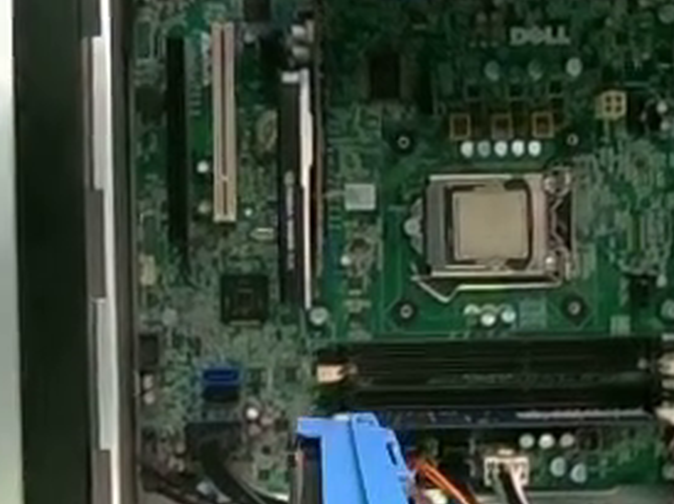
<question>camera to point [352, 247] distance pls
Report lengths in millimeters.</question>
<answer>433 millimeters</answer>
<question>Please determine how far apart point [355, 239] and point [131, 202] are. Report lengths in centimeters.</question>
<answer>10.1 centimeters</answer>
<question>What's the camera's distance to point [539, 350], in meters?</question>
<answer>0.431 meters</answer>
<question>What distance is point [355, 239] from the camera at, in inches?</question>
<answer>17.1 inches</answer>
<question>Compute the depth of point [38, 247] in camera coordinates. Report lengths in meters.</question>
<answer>0.276 meters</answer>
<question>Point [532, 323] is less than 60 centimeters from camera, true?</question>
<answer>yes</answer>
